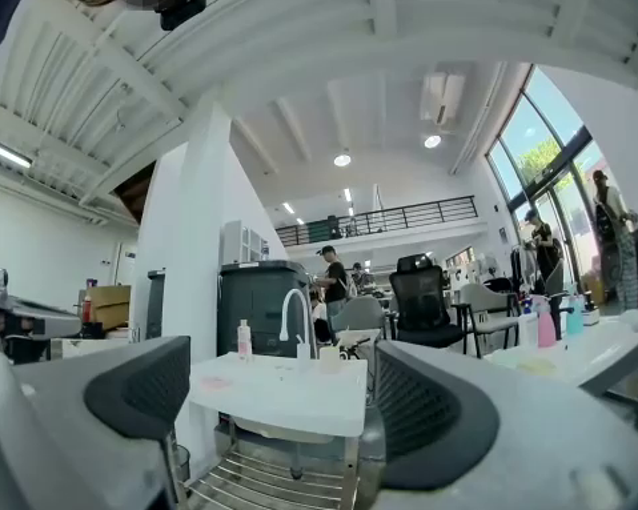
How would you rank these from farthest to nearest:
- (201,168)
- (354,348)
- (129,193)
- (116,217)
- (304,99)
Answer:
(304,99)
(116,217)
(129,193)
(354,348)
(201,168)

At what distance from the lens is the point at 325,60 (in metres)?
1.106

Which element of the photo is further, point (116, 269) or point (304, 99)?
point (304, 99)

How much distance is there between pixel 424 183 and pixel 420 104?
242.0cm

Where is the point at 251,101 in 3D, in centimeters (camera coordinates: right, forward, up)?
(-51.4, 133.8, 126.7)

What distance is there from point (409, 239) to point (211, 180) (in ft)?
19.495

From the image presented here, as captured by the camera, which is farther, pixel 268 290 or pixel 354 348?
pixel 354 348

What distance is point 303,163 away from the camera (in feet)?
22.505

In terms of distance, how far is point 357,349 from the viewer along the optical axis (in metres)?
1.508

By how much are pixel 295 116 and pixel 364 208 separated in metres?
3.642

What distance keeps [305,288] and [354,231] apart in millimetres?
5508

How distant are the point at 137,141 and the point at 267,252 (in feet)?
6.449

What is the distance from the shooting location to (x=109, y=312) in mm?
1218

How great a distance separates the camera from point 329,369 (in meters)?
0.755

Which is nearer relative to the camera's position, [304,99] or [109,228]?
[109,228]

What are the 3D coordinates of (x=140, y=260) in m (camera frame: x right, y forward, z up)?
(-1.543, 1.347, -0.065)

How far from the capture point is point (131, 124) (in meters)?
1.302

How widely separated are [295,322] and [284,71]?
1.754m

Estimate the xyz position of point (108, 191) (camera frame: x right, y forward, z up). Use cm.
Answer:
(-295.9, 184.8, 90.7)

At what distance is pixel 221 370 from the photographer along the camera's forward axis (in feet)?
2.333

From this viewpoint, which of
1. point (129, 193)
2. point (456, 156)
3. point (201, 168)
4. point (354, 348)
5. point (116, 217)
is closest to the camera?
point (201, 168)

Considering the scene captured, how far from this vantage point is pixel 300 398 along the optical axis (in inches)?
20.56

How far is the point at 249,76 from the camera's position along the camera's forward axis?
4.045ft
